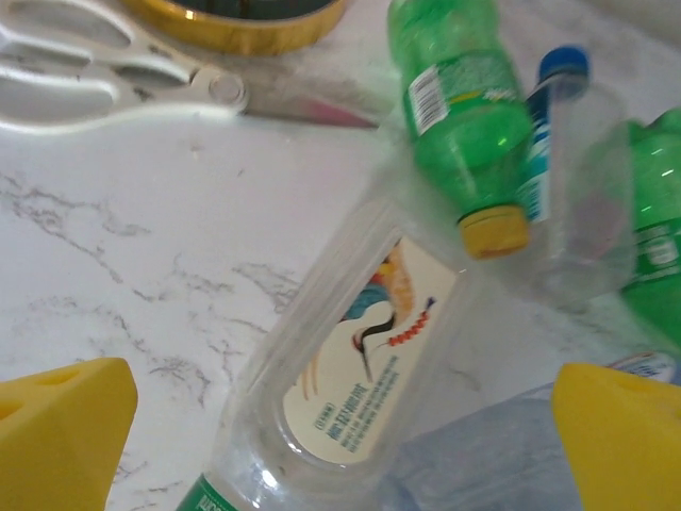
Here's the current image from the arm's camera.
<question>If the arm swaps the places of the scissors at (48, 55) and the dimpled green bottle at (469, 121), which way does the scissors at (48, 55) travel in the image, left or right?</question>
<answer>Right</answer>
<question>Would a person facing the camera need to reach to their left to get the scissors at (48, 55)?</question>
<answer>No</answer>
